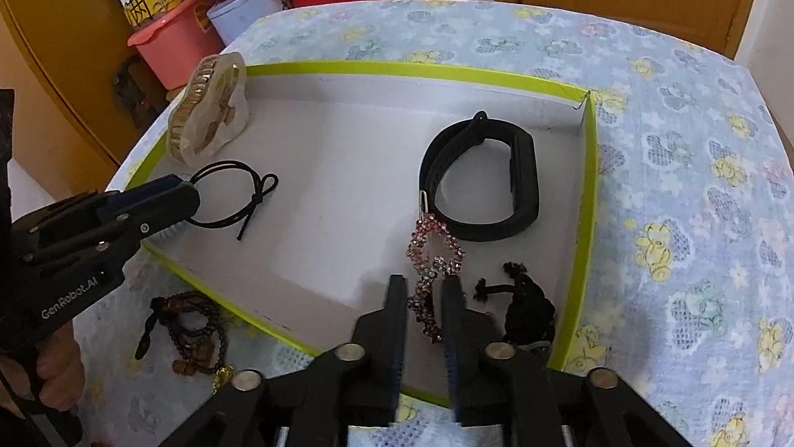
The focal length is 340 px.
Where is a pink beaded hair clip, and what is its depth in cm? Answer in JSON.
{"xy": [428, 225], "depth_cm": 13.5}
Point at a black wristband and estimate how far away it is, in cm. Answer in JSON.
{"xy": [467, 134], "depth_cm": 16.3}
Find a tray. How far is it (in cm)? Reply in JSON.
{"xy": [345, 134], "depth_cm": 20.1}
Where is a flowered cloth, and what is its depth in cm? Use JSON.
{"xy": [702, 307], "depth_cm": 10.9}
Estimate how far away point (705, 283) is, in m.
0.115
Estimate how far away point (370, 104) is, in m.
0.210
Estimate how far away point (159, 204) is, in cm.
13.4
